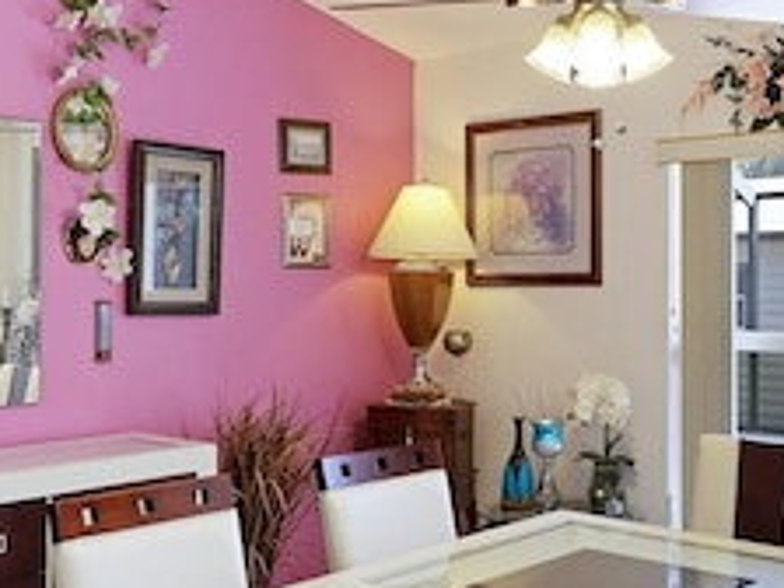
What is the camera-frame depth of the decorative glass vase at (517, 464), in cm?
414.8
